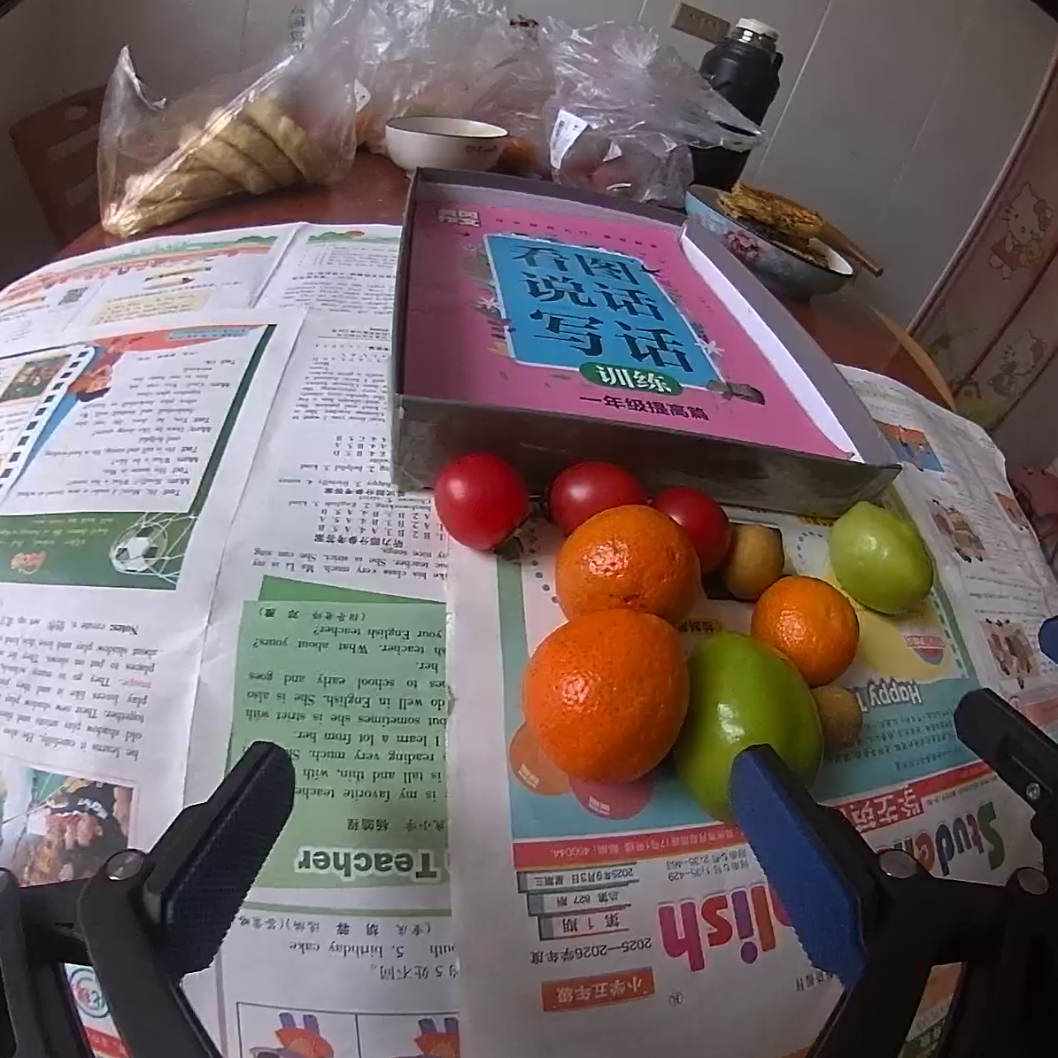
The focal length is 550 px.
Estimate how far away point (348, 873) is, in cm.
11.8
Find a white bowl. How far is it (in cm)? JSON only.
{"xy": [418, 141], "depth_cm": 34.1}
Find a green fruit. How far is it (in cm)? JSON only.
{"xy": [880, 557], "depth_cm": 18.6}
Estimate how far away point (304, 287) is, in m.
0.26
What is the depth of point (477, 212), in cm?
33.3
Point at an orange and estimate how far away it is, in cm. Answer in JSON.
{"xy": [605, 684], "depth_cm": 12.1}
